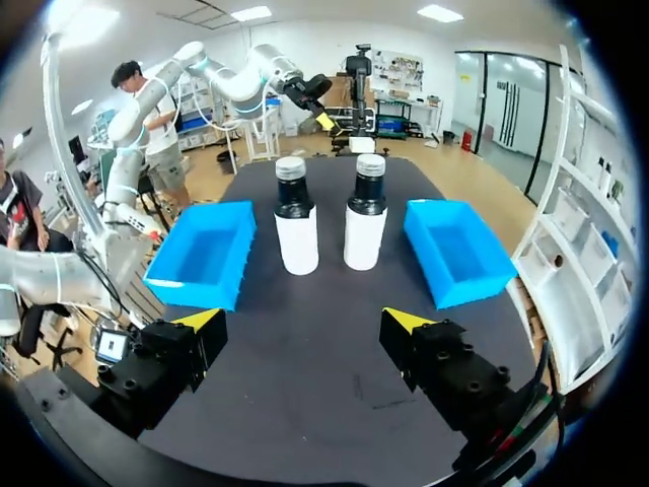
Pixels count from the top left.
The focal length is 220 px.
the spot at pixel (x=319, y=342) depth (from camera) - 11.1 inches.
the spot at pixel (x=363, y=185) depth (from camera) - 11.2 inches.
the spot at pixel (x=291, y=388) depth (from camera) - 9.2 inches.
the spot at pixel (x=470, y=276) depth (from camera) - 13.3 inches.
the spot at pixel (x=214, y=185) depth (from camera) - 93.8 inches.
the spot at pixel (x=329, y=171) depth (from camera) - 27.4 inches.
